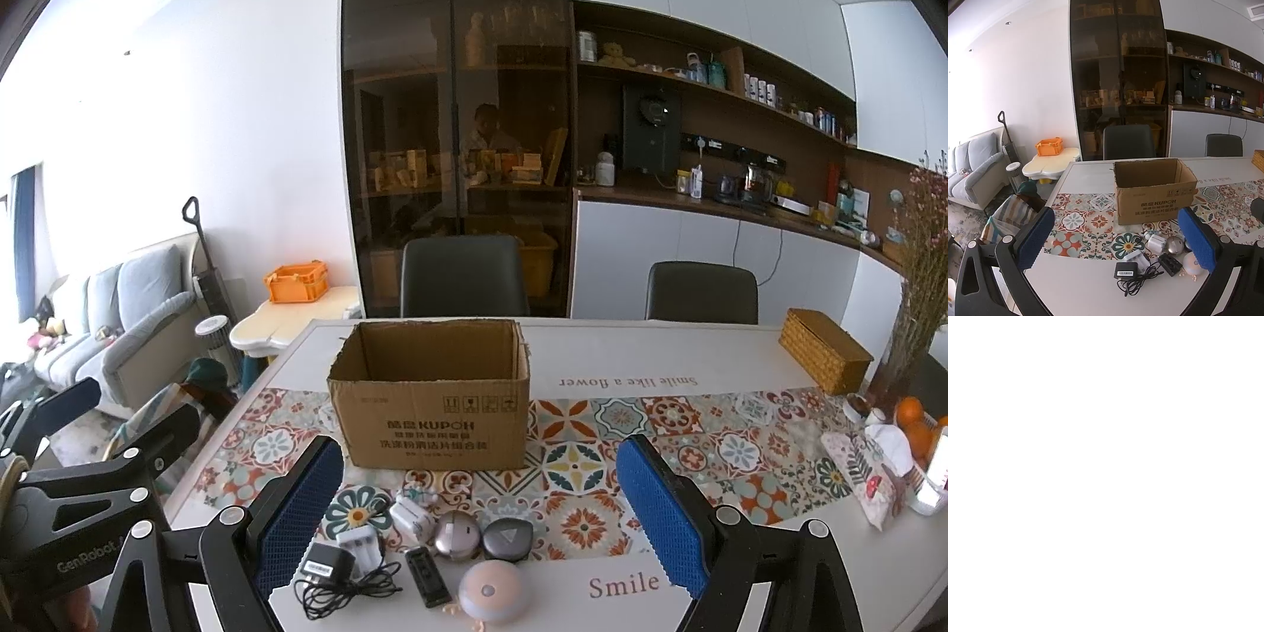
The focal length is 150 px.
Ranking the orange crate at pixel x=1049, y=146 and point x=1034, y=152 by depth, the farther comes out as point x=1034, y=152.
The additional distance from the camera to point x=1004, y=100, beyond point x=1003, y=214, is 119.9 centimeters.
The range offset of point x=1092, y=173 beyond point x=1107, y=268 is 44.4 centimeters.
Point x=1107, y=268 lies at a distance from the orange crate at pixel x=1049, y=146 of about 149.5 centimeters.
The scene depth at point x=1141, y=51 is 104.1 centimeters.
The camera sees point x=1092, y=83 at a depth of 121.3 centimeters.
